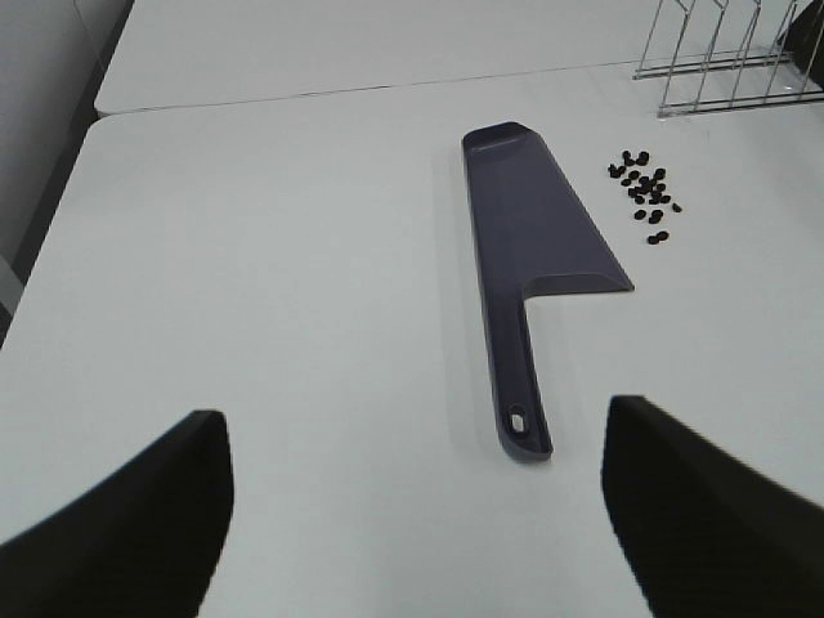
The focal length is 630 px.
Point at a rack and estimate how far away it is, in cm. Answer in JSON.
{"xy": [734, 58], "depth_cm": 64.0}
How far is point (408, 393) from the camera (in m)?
0.406
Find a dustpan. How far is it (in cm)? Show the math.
Pixel: (534, 245)
Endpoints: (481, 297), (628, 279)
Span in pixels = sqrt((628 - 481)^2 + (297 - 279)^2) = 148 px
Actual span ≈ 10.7 cm
Depth = focal length * actual span / span in pixels = 630 * 10.7 / 148 = 45.5 cm
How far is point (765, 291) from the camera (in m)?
0.448
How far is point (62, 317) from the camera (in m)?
0.457
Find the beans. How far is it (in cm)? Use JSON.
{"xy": [644, 193], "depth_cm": 51.7}
